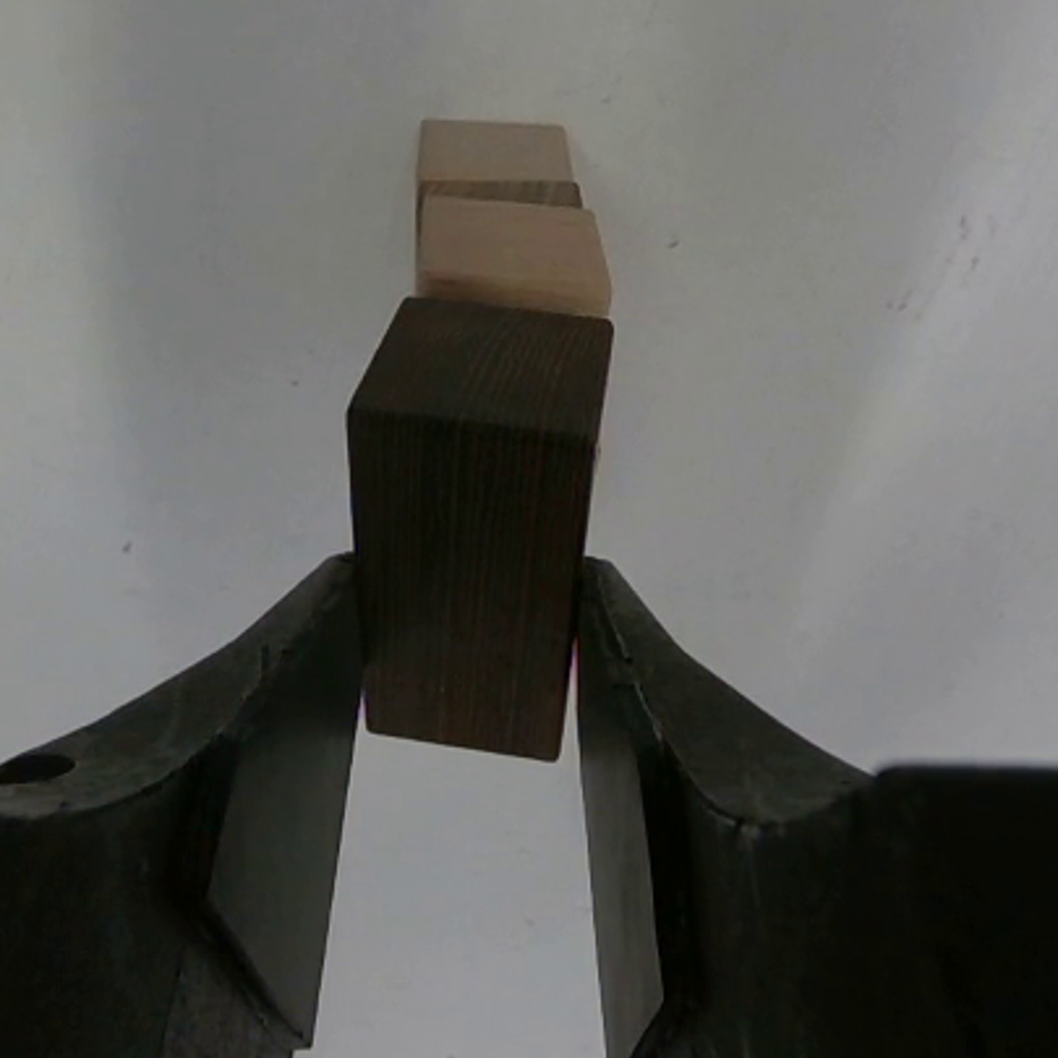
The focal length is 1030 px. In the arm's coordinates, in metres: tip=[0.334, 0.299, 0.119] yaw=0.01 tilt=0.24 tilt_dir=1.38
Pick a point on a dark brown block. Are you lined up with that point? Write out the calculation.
Dark brown block: pixel (476, 408)
Spot straight below the gripper: (470, 576)
Offset right in the picture ~ 0.002 m
Offset up in the picture ~ 0.035 m
Picture right, in the arm's axes = (cos(yaw), sin(yaw)) = (cos(0.01), sin(0.01)) = (1.000, 0.010)
Picture up, in the arm's axes = (-sin(yaw), cos(yaw)) = (-0.010, 1.000)
Move = offset right * picture right + offset up * picture up = 0.002 * (1.000, 0.010) + 0.035 * (-0.010, 1.000) = (0.002, 0.035) m
Goal = tip + move = (0.334, 0.299) + (0.002, 0.035) = (0.336, 0.334) m
Length of the move = sqrt(0.002**2 + 0.035**2) = 0.035 m
Lined up (within 0.02 m)? 0.035 >= 0.02, so no
